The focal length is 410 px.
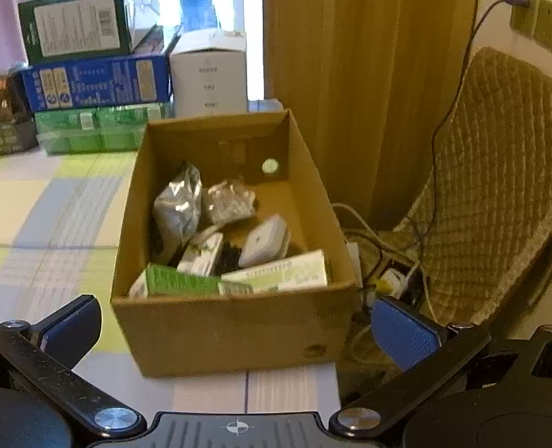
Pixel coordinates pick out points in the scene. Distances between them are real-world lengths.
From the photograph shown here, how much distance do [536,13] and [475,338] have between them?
2.627 feet

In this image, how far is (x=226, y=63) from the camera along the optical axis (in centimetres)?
66.0

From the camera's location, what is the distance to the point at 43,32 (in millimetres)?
572

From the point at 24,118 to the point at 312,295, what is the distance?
681 mm

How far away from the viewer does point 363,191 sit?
111.0 cm

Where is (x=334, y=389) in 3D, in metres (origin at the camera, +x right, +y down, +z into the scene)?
(0.063, 0.171, 0.404)

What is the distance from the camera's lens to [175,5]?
6.754ft

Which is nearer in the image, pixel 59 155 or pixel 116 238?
pixel 116 238

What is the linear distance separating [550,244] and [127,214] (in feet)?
2.23

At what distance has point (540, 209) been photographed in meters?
0.59

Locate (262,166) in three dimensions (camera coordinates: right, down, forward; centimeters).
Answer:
(-2.0, -8.9, 64.5)

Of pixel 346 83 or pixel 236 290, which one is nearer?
pixel 236 290

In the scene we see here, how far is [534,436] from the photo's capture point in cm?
5.0

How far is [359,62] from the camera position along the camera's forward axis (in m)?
0.87

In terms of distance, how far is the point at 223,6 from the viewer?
205.5cm

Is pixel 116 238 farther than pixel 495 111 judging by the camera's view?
No

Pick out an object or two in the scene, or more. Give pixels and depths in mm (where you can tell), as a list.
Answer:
- open cardboard box (238, 327): 360 mm
- crumpled clear packet (230, 202)
- quilted chair (493, 177): 736 mm
- power strip (391, 277): 861 mm
- silver foil bag (177, 207): 541 mm

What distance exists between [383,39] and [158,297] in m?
0.77
